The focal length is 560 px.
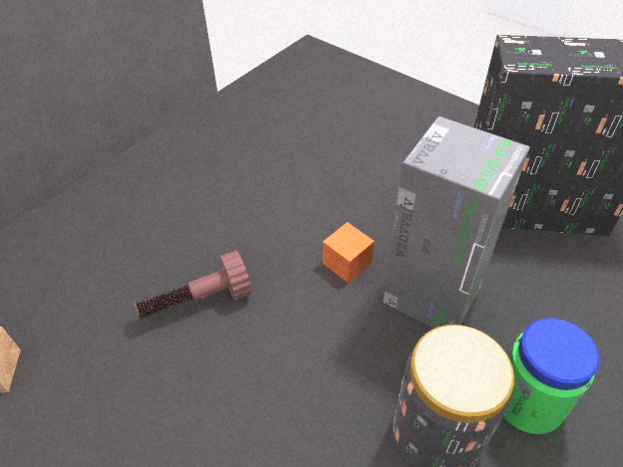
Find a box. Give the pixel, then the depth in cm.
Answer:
[449,219], 45.0 cm

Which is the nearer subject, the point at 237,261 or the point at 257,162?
the point at 237,261

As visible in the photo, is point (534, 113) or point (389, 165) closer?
point (534, 113)

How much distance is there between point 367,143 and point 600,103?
0.988 feet

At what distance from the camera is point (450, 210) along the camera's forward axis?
1.453ft

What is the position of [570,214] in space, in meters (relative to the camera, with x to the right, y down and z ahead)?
(0.280, -0.021, 0.619)

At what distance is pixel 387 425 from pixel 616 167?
1.102 ft

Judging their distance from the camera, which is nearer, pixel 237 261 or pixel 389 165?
pixel 237 261

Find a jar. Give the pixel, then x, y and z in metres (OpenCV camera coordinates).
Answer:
(452, 400), at (0.094, 0.112, 0.386)

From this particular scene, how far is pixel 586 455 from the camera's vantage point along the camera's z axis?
485 millimetres

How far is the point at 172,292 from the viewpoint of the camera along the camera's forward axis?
0.56 m

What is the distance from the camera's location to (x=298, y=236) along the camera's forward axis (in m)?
0.65

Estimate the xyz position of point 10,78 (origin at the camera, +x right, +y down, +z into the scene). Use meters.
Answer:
(-0.476, -0.246, 0.859)

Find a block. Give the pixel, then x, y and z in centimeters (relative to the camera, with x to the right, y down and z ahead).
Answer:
(348, 252), at (3.8, 1.9, 58.0)

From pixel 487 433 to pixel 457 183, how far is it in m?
0.18

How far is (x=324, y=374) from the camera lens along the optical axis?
1.752 feet

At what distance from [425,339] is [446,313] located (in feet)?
0.42

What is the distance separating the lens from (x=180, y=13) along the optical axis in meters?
1.06

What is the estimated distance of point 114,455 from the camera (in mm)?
487

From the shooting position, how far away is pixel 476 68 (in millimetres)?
2128
